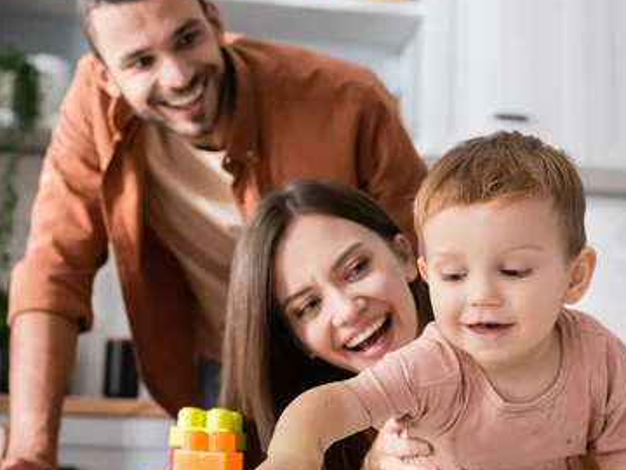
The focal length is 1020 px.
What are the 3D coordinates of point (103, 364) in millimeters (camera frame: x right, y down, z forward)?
(-663, 410, 3232)

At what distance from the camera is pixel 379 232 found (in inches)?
58.4

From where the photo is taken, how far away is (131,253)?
76.9 inches

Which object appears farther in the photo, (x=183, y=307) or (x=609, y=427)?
(x=183, y=307)

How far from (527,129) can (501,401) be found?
225 cm

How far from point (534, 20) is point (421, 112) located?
0.48m

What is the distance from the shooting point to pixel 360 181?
74.3 inches

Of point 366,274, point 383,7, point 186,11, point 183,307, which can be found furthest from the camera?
point 383,7

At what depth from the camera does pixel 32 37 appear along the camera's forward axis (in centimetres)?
338

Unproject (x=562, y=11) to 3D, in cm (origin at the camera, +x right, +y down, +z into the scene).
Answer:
(79, -71, 326)

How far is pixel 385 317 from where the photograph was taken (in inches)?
53.9

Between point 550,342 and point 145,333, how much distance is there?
1.15 metres

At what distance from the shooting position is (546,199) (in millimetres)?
971

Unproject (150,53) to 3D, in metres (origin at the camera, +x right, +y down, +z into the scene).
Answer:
(-0.27, -0.30, 1.70)

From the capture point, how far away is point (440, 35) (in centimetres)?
319

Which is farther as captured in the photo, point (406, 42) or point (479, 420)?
point (406, 42)

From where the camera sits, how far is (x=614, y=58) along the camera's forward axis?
10.7 feet

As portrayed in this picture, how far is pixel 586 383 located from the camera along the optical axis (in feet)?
3.40

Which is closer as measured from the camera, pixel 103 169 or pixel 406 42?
pixel 103 169

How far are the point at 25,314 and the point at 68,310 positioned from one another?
0.26 ft

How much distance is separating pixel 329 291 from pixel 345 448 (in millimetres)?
230

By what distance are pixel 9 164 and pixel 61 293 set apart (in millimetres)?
1472

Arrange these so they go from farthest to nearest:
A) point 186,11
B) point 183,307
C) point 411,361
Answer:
point 183,307, point 186,11, point 411,361
